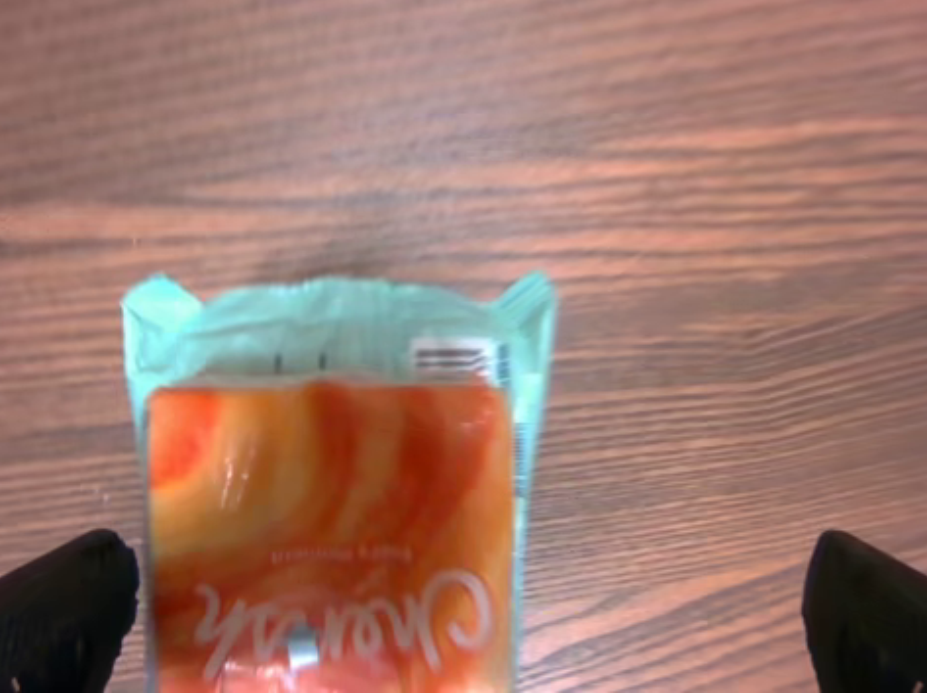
Prompt: How far do the arm's fingertips sit from the shiny orange packet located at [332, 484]?
Response: I'd put it at 2cm.

